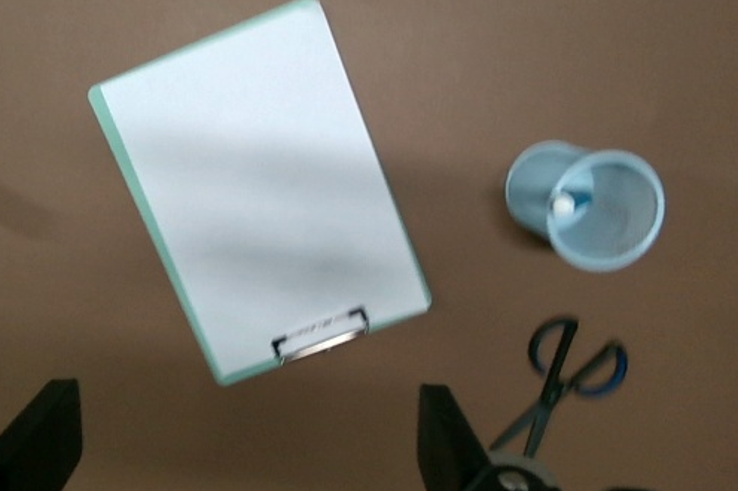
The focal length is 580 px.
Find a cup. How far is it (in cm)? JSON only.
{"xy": [594, 204], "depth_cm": 51.4}
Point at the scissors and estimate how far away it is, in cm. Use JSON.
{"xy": [558, 387], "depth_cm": 55.6}
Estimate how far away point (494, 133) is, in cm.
52.0
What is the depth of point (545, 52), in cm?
50.8
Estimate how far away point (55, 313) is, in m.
0.554
